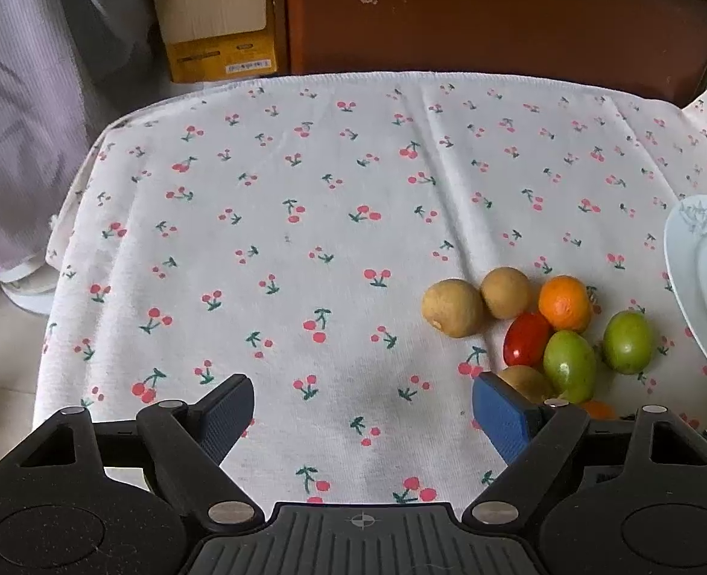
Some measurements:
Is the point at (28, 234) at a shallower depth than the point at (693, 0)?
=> nope
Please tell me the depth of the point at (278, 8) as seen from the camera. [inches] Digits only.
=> 12.3
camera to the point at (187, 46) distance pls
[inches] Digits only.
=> 17.4
